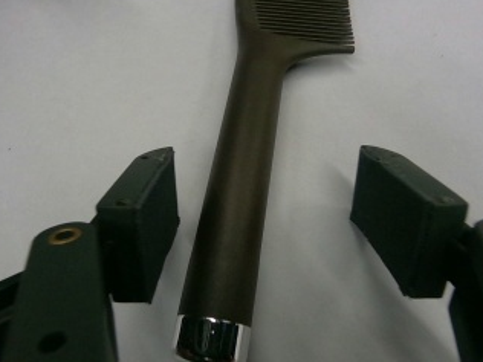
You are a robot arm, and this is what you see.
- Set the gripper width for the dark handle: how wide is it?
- 1.7 cm.
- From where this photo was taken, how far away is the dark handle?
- 7.9 cm.
